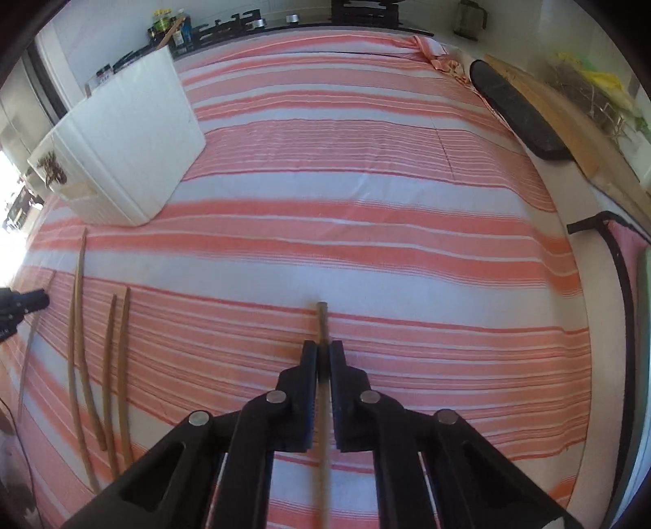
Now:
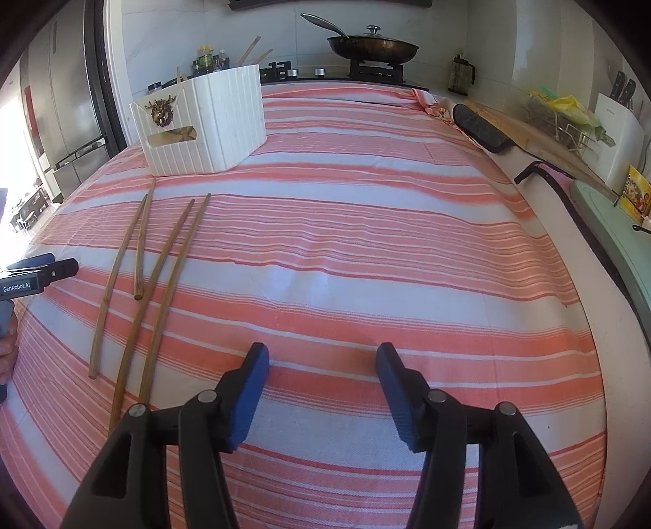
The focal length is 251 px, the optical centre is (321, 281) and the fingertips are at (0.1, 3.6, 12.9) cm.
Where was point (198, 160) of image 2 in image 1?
[113, 214]
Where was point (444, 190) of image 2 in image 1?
[464, 252]
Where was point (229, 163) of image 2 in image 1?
[149, 210]
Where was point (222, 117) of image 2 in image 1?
[117, 162]
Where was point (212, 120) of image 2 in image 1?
[105, 172]
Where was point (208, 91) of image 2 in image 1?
[81, 138]
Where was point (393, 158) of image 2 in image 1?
[389, 177]
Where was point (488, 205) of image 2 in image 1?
[525, 287]
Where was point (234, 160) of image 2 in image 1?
[156, 202]
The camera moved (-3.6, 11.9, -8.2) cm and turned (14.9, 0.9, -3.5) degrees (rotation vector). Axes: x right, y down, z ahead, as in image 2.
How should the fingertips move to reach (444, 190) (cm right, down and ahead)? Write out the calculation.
Same point in image 1: (464, 252)
Lens distortion: too large to triangulate
Depth by eye ~ 22.1 cm
Right of the camera ~ 12.5 cm
Down from the camera ~ -9.3 cm
From the fingertips = (right, down, depth) - fingertips = (12.5, -9.3, 22.1) - (0.1, 3.6, 12.9) = (12.4, -12.9, 9.2) cm
Is that point where the fingertips would close? no
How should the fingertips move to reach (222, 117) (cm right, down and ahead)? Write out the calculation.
Same point in image 1: (117, 162)
Lens distortion: too large to triangulate
Depth by eye ~ 21.9 cm
Right of the camera ~ -10.9 cm
Down from the camera ~ -18.2 cm
From the fingertips = (right, down, depth) - fingertips = (-10.9, -18.2, 21.9) - (0.1, 3.6, 12.9) = (-11.0, -21.8, 9.0) cm
Is that point where the fingertips would close? no
